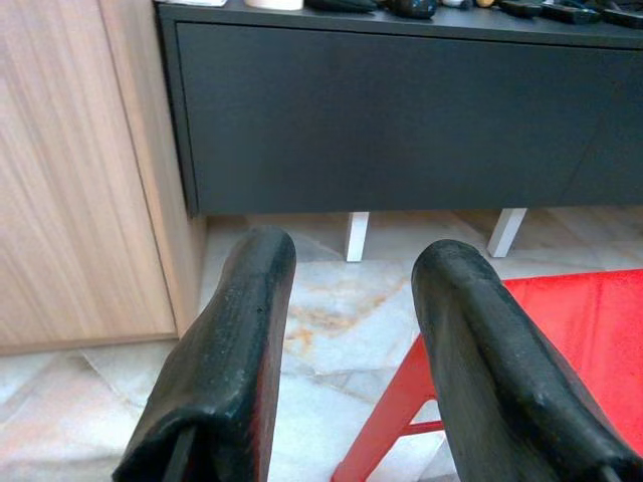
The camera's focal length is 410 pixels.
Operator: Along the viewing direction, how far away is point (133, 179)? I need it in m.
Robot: It's 0.523 m away.
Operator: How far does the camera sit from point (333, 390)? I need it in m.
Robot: Depth: 0.763 m.
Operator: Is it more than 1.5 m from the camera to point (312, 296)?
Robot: no
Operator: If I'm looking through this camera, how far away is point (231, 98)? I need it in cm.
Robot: The camera is 65.1 cm from point (231, 98).
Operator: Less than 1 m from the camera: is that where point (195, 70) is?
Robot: yes
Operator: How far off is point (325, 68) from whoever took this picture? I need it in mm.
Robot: Roughly 649 mm from the viewpoint.
